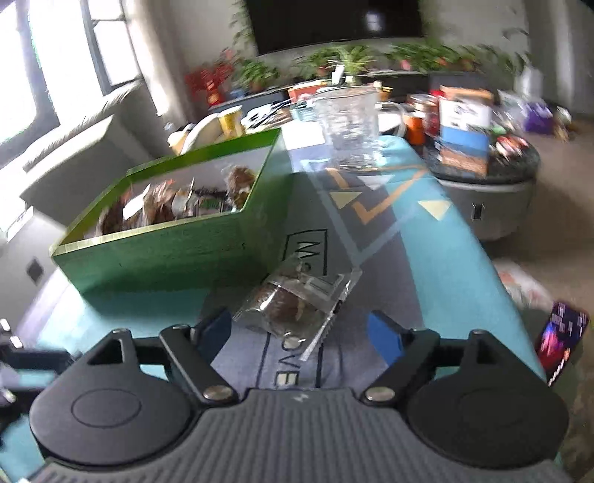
### How far apart, point to point, are the spot at column 313, row 422 and the spot at column 189, row 53 in m?
2.934 meters

### How far apart, point to point, are the spot at column 202, row 200 and the spot at column 310, row 124 in m?
0.770 meters

### How far apart, point to point, are the spot at column 169, row 294 and the spot at column 143, row 120 in m?
0.631 meters

### Is the camera more than 0.6 meters away from the spot at column 310, row 124?
Yes

### Camera distance of the spot at column 236, row 132 in m?
0.971 meters

### Find the distance between the spot at column 169, row 294 and the camera. In m, please.
0.237 meters

### which one is more distant the spot at column 202, row 200 or the spot at column 313, row 422
The spot at column 202, row 200

